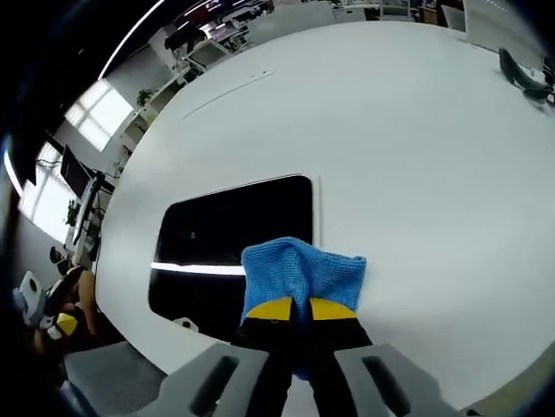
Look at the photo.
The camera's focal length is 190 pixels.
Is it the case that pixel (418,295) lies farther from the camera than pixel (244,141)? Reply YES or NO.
NO

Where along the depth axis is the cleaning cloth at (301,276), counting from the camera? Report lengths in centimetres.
Approximately 10.6 cm.

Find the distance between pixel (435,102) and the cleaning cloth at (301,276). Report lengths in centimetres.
Close to 27.6 cm.

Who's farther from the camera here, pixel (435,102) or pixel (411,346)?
It would be pixel (435,102).

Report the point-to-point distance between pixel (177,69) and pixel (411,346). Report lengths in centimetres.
About 482.8 cm.

